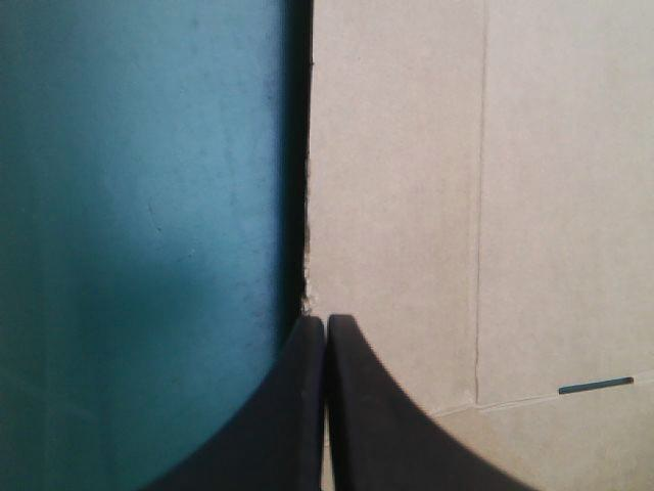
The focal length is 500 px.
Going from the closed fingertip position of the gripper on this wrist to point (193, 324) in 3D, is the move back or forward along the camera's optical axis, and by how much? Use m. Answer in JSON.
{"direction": "forward", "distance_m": 0.076}

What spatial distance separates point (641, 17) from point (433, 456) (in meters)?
0.325

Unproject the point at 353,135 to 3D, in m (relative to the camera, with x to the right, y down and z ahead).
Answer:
(0.013, -0.037, 0.221)

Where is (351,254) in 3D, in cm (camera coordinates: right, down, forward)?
(1.2, 1.5, 22.2)

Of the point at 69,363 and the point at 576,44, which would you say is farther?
the point at 576,44

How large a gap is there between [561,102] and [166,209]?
21.3cm

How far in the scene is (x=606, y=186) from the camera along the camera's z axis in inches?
11.37

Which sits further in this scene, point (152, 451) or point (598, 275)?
point (598, 275)

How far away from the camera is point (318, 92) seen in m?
0.214

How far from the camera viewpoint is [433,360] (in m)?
0.242

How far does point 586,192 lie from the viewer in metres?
0.282

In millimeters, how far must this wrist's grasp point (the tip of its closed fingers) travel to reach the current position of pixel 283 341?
94

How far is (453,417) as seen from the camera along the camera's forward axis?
0.247 meters

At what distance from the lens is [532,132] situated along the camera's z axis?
0.266 m

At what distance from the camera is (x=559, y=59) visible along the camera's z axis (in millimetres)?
273

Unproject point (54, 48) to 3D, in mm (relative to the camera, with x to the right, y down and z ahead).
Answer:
(-92, -59, 175)

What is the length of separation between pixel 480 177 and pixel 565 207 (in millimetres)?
61

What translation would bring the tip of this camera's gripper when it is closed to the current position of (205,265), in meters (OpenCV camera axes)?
(-0.047, -0.014, 0.077)

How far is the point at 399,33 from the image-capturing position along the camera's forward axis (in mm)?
230

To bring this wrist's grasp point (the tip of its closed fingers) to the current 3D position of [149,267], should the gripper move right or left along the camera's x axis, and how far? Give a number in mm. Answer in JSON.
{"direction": "left", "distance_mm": 66}

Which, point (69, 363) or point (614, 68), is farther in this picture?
point (614, 68)

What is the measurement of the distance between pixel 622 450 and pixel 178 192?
29.2cm

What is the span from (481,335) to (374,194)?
9.3 cm

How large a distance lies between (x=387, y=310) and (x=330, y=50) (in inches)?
4.61

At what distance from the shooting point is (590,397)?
11.26 inches
